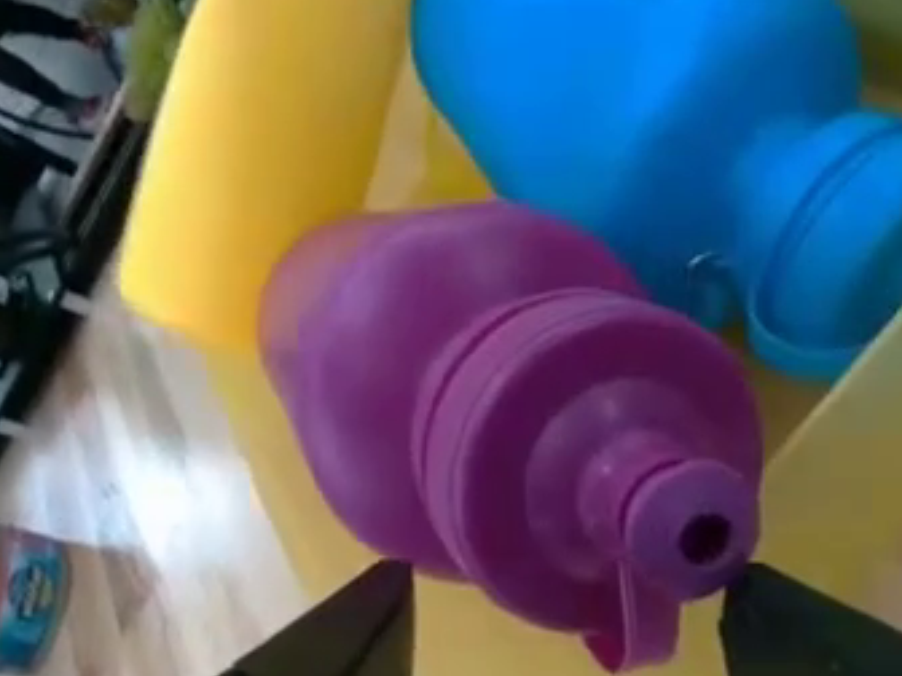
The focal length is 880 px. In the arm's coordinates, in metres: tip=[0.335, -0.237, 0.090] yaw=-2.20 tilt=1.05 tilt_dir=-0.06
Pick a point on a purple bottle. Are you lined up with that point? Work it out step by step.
Purple bottle: at (519, 406)
Spot straight below the gripper: (570, 598)
Offset right in the picture ≈ 0.008 m (measured parallel to the ground, though from here the point appears left of the landing spot)
Offset up in the picture ≈ 0.017 m
Picture right, in the arm's axes = (cos(yaw), sin(yaw)) = (cos(-2.20), sin(-2.20)) = (-0.589, -0.808)
Picture up, in the arm's axes = (-sin(yaw), cos(yaw)) = (0.808, -0.589)
Move = offset right · picture right + offset up · picture up = 0.008 · (-0.589, -0.808) + 0.017 · (0.808, -0.589) = (0.009, -0.016) m
Goal = tip + move = (0.335, -0.237) + (0.009, -0.016) = (0.344, -0.253) m
Length of the move = √(0.009² + (-0.016)²) = 0.018 m
Lined up (within 0.02 m)? 0.018 < 0.02, so yes
